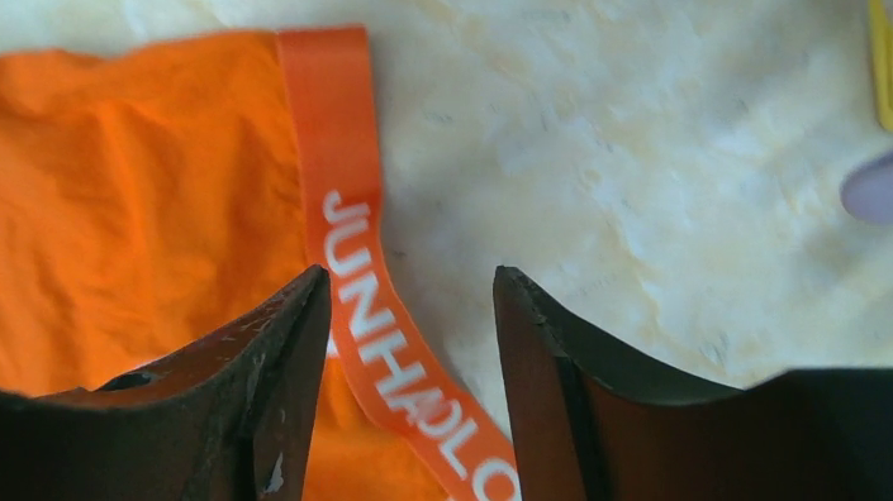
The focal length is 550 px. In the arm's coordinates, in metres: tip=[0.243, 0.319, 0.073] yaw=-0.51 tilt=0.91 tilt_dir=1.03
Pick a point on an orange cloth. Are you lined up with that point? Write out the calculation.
Orange cloth: pixel (110, 166)
Spot straight below the gripper: (411, 262)
Offset right in the image: about -0.108 m
Offset up in the image: about 0.035 m
Image right, in the arm's axes = (cos(yaw), sin(yaw)) = (cos(-0.51), sin(-0.51)) = (0.873, -0.488)
Image up, in the arm's axes = (-sin(yaw), cos(yaw)) = (0.488, 0.873)
Move = offset right * image right + offset up * image up = -0.108 * (0.873, -0.488) + 0.035 * (0.488, 0.873) = (-0.077, 0.083) m
Goal = tip + move = (0.243, 0.319) + (-0.077, 0.083) = (0.166, 0.402) m
Distance to move = sqrt((-0.077)^2 + 0.083^2) = 0.113 m
Lined up (within 0.02 m)? 0.113 >= 0.02, so no
